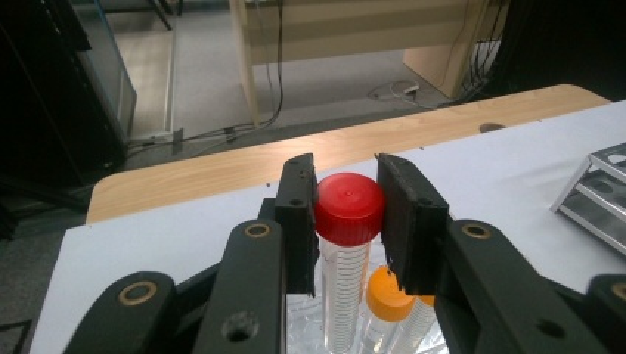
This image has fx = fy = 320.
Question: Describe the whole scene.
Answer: A black robotic gripper holds a clear plastic tube by its red cap above a table covered in white. Orange-capped tubes stand just behind it, and a metal rack sits to the right. In the background there is a wooden desk, with cables running along a grey floor.

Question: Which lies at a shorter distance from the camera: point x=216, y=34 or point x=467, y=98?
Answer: Point x=467, y=98 is closer to the camera.

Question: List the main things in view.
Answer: Gripper, capped tubes, metal rack, table, desk, cables

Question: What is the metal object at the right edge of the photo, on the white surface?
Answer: A metal rack with holes

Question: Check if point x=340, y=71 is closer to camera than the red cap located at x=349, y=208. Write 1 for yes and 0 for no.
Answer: 0

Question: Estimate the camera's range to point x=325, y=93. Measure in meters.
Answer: Point x=325, y=93 sits about 1.91 m away.

